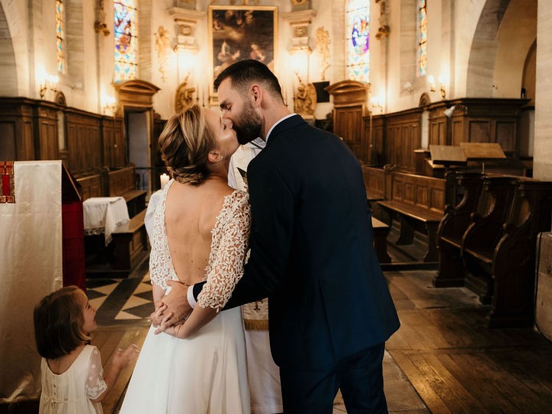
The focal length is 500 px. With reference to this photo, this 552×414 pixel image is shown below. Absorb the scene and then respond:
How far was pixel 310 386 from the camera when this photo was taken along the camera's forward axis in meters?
1.78

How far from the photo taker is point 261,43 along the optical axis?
51.5ft

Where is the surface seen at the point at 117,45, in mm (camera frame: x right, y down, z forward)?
(-4380, -4461, 14001)

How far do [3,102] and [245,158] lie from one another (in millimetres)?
6465

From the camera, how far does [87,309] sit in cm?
227

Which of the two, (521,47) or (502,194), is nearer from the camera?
(502,194)

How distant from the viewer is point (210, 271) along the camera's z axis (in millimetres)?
1762

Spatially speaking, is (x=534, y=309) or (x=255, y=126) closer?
(x=255, y=126)

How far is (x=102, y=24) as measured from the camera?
12026 mm

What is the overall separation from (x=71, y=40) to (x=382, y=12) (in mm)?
7297

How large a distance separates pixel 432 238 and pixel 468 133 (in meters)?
2.28

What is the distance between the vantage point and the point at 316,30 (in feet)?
50.4

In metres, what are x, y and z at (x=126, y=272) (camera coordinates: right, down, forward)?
(-1.99, 0.87, 6.80)

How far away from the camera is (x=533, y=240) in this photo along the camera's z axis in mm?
4398

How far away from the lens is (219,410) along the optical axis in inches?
73.6

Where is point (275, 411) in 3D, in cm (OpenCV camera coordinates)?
(0, 108, 268)

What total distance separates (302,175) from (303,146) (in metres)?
0.11

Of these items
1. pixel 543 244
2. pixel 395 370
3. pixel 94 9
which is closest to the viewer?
pixel 395 370

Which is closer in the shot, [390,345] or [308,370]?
[308,370]

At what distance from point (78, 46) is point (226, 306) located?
35.5ft

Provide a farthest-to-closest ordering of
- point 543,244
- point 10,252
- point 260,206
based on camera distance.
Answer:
1. point 543,244
2. point 10,252
3. point 260,206

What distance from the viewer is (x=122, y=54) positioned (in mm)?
14251

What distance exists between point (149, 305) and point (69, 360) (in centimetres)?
330
